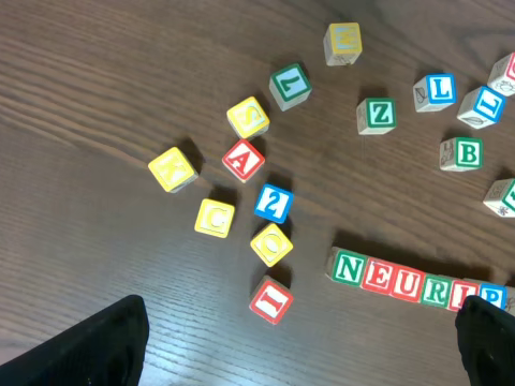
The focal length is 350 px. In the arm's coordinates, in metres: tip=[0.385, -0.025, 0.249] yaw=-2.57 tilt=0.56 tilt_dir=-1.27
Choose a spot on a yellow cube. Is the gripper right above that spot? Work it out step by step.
Yellow cube: pixel (271, 246)
Spot straight below the gripper: (257, 249)
Error right in the picture ≈ 0.013 m
Error up in the picture ≈ 0.002 m
Picture right, in the arm's axes = (cos(yaw), sin(yaw)) = (cos(-2.57), sin(-2.57)) = (-0.841, -0.541)
Picture up, in the arm's axes = (-sin(yaw), cos(yaw)) = (0.541, -0.841)
Move = error right × picture right + error up × picture up = 0.013 × (-0.841, -0.541) + 0.002 × (0.541, -0.841) = (-0.010, -0.009) m
Target = tip + move = (0.385, -0.025) + (-0.010, -0.009) = (0.375, -0.034) m
Distance to move = √((-0.010)² + (-0.009)²) = 0.013 m
Lined up (within 0.02 m)? 0.013 < 0.02, so yes
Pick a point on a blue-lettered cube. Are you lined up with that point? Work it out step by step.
Blue-lettered cube: pixel (433, 89)
Spot straight below the gripper: (257, 249)
Error right in the picture ≈ 0.173 m
Error up in the picture ≈ 0.160 m
Picture right, in the arm's axes = (cos(yaw), sin(yaw)) = (cos(-2.57), sin(-2.57)) = (-0.841, -0.541)
Picture up, in the arm's axes = (-sin(yaw), cos(yaw)) = (0.541, -0.841)
Move = error right × picture right + error up × picture up = 0.173 × (-0.841, -0.541) + 0.160 × (0.541, -0.841) = (-0.059, -0.228) m
Target = tip + move = (0.385, -0.025) + (-0.059, -0.228) = (0.326, -0.253) m
Distance to move = √((-0.059)² + (-0.228)²) = 0.236 m
Lined up (within 0.02 m)? 0.236 ≥ 0.02, so no
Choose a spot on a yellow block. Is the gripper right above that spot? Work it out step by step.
Yellow block: pixel (248, 118)
Spot straight below the gripper: (257, 249)
Error right in the picture ≈ -0.011 m
Error up in the picture ≈ 0.120 m
Picture right, in the arm's axes = (cos(yaw), sin(yaw)) = (cos(-2.57), sin(-2.57)) = (-0.841, -0.541)
Picture up, in the arm's axes = (-sin(yaw), cos(yaw)) = (0.541, -0.841)
Move = error right × picture right + error up × picture up = -0.011 × (-0.841, -0.541) + 0.120 × (0.541, -0.841) = (0.074, -0.095) m
Target = tip + move = (0.385, -0.025) + (0.074, -0.095) = (0.459, -0.120) m
Distance to move = √(0.074² + (-0.095)²) = 0.120 m
Lined up (within 0.02 m)? 0.120 ≥ 0.02, so no
